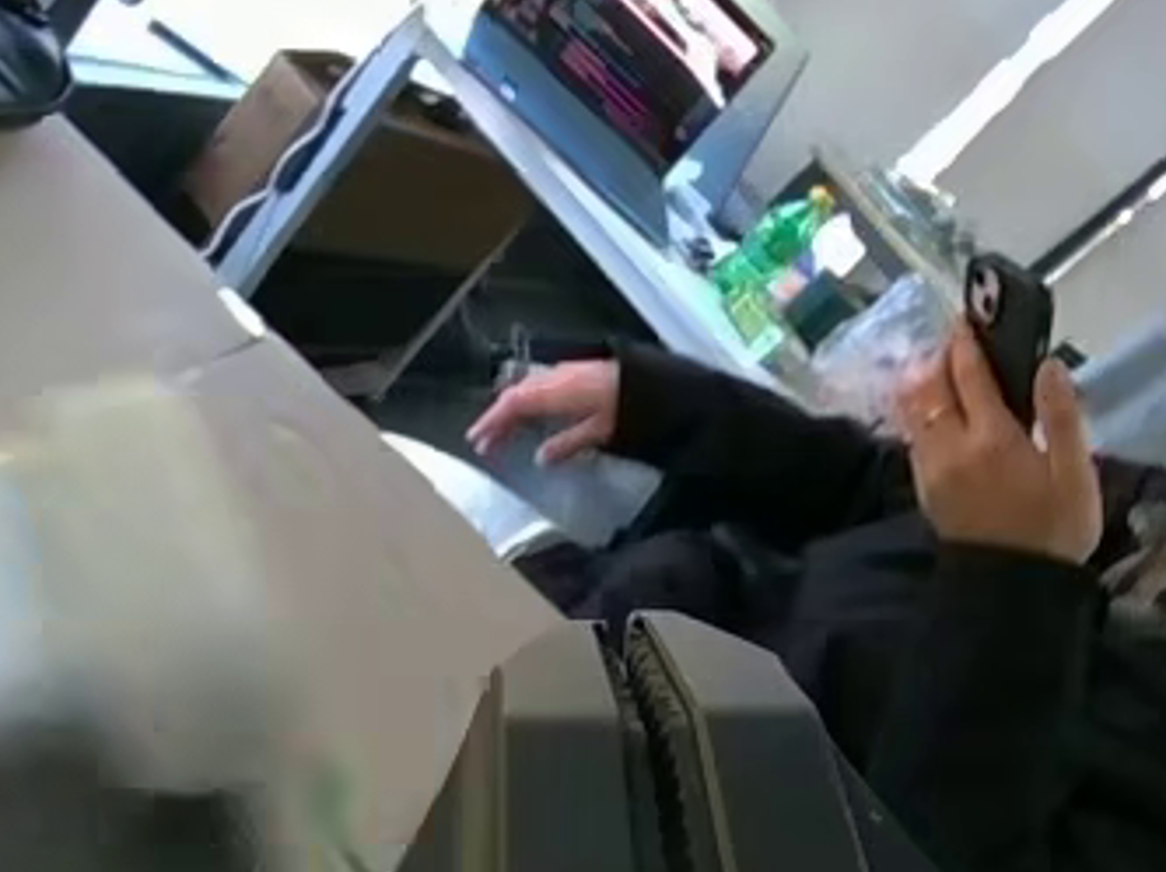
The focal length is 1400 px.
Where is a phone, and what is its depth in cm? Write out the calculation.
Location: (1010, 327)
Opposite edges: (1008, 260), (1008, 411)
Apparent span = 411 − 260 = 151 px
True span ≈ 7.4 cm
Depth = focal length × true span ÷ apparent span = 1400 × 7.4 ÷ 151 = 68.6 cm
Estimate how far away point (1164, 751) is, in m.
0.786
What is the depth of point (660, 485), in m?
1.001
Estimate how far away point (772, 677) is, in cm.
8.3
